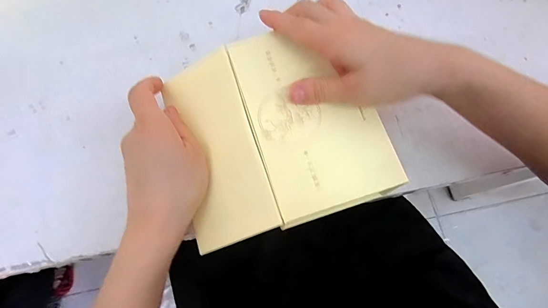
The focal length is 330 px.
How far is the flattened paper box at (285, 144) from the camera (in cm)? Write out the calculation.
Opposite edges: (193, 228), (401, 163)
True span ≈ 17.6 cm
Apparent span = √((401 - 193)² + (228 - 163)²) = 218 px
Depth = focal length × true span / apparent span = 330 × 17.6 / 218 = 26.6 cm
